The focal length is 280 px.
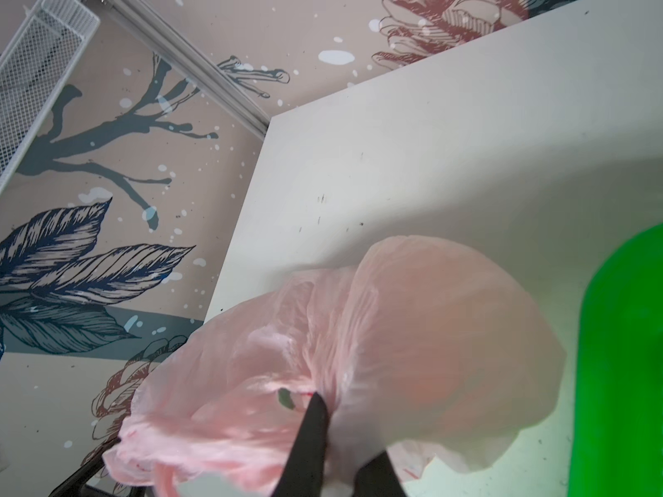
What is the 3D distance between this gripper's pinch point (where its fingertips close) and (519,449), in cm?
22.3

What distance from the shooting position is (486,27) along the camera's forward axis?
0.378 metres

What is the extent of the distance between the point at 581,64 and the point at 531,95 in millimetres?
49

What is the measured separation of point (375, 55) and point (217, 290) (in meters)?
0.498

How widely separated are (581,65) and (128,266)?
0.714m

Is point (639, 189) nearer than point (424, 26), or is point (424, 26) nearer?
point (639, 189)

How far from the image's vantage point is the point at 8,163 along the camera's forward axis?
1.211ft

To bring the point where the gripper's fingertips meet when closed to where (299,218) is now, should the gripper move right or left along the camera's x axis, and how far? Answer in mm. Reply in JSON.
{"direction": "left", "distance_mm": 57}

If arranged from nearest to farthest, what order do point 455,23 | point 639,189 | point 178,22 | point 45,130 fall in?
point 639,189 → point 455,23 → point 45,130 → point 178,22

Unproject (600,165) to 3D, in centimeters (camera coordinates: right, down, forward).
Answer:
(24.8, -7.1, 25.0)

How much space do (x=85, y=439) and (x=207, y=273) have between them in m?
0.324

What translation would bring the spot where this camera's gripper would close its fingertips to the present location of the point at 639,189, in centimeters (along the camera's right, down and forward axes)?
(25.8, -9.6, 13.3)

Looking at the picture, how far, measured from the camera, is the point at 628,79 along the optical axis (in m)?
0.258

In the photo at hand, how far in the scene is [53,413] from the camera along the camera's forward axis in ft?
1.492

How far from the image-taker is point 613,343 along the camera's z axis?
15.0 centimetres

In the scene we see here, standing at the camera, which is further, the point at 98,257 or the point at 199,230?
the point at 199,230

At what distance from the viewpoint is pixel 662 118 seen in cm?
23.4

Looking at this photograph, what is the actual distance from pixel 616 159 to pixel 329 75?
1.482ft

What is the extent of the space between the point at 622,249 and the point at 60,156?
0.677 meters

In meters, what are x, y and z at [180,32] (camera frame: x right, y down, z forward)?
(-0.288, -0.383, 0.531)

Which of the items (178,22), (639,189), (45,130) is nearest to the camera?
(639,189)

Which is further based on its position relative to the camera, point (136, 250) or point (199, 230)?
point (199, 230)

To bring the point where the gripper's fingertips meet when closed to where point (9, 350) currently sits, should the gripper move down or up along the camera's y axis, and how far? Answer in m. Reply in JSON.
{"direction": "down", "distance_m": 0.089}

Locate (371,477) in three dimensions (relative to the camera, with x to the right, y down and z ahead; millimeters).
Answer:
(9, 47, 61)

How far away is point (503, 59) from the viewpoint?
1.129ft

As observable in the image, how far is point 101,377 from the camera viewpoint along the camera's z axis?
499 mm

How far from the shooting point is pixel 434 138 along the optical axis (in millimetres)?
370
